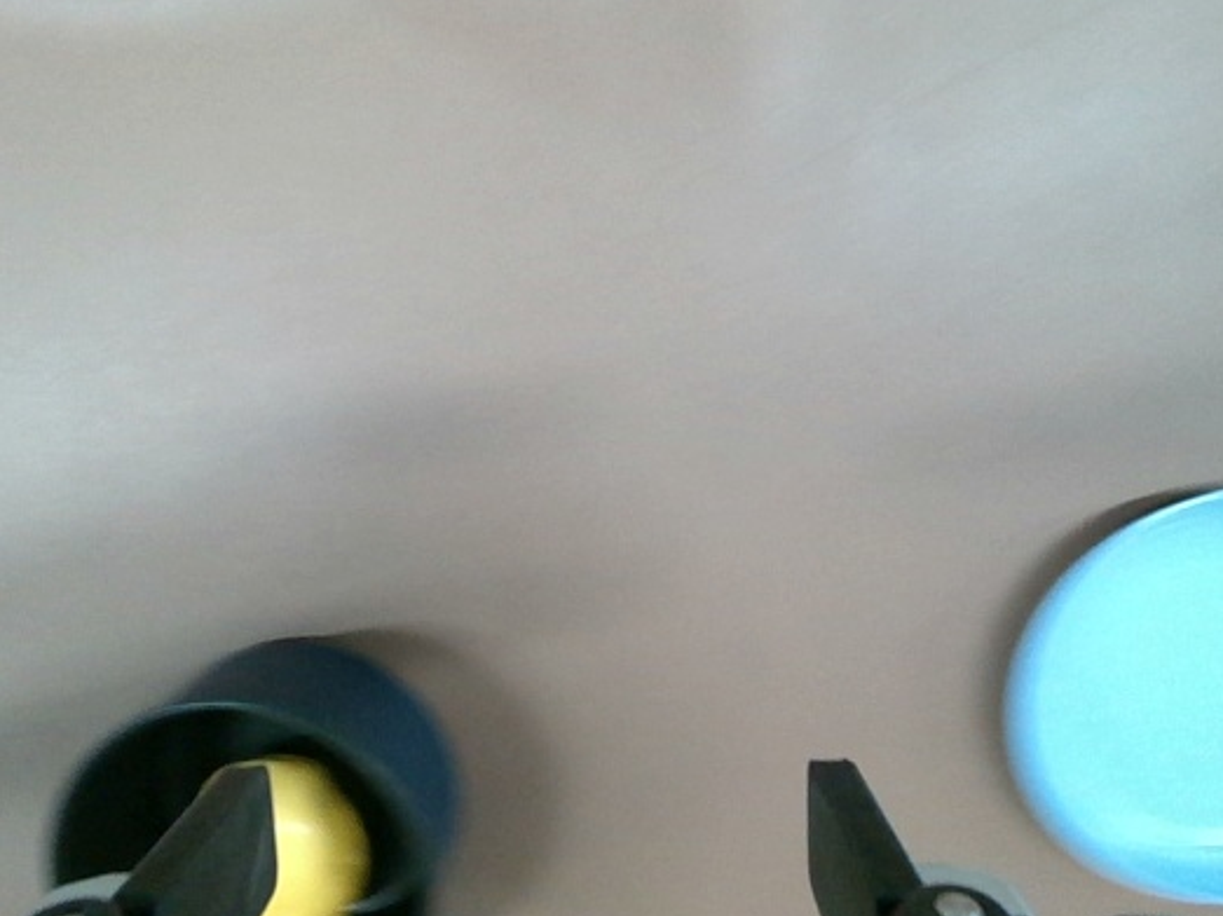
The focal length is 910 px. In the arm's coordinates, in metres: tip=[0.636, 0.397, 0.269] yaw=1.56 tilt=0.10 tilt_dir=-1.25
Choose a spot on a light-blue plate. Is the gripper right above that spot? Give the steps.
Light-blue plate: pixel (1174, 687)
Where the gripper would land: (627, 488)
Gap right in the image ≈ 0.253 m
Gap up in the image ≈ -0.090 m
Image right, in the arm's axes = (cos(yaw), sin(yaw)) = (cos(1.56), sin(1.56)) = (0.011, 1.000)
Image up, in the arm's axes = (-sin(yaw), cos(yaw)) = (-1.000, 0.011)
Move = gap right × image right + gap up × image up = 0.253 × (0.011, 1.000) + (-0.090) × (-1.000, 0.011) = (0.093, 0.252) m
Target = tip + move = (0.636, 0.397) + (0.093, 0.252) = (0.729, 0.649) m
Length of the move = √(0.093² + 0.252²) = 0.269 m
Lined up (within 0.02 m)? 0.269 ≥ 0.02, so no
